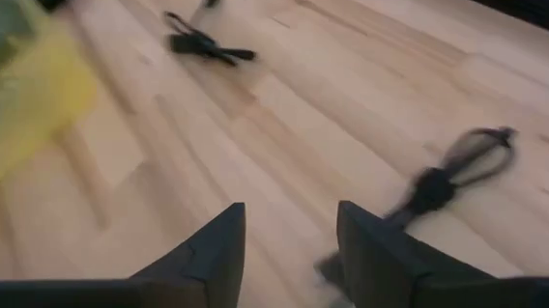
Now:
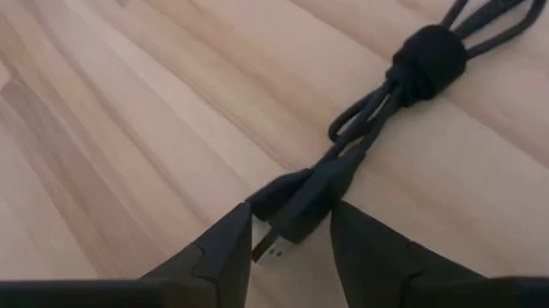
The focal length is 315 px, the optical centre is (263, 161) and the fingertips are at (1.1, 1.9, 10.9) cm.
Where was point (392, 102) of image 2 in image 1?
[409, 210]
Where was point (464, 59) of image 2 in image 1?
[452, 189]
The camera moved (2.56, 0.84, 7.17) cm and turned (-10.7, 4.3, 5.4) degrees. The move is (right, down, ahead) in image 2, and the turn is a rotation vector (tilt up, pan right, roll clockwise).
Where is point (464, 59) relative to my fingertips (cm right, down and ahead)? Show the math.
Same point in image 1: (452, 189)
Lens distortion: small
With the camera's turn undone = (452, 189) rotated by (10.7, -4.3, -5.4) degrees = (421, 114)
Shift in y = 114 - 59 = 55 px
Pixels from centre = 114 - 161 = -47 px
Depth = (focal length * move down - pixels from centre * move ahead) / shift = (315 * 0.84 - (-47) * 7.17) / 55 = (264.6 - (-336.99)) / 55 = 601.59 / 55 = 10.9 cm
Right of the camera = (x - centre x) * depth / focal length = (464 - 263) * 10.9 / 315 = 7.0 cm
Down from the camera = (y - centre y) * depth / focal length = (59 - 161) * 10.9 / 315 = -3.5 cm
Offset = (right, down, depth) - fingertips = (7.0, -3.5, 10.9) - (1.1, 1.9, 10.9) = (5.9, -5.4, 0.0) cm
Would closing now pinch that exact spot? no
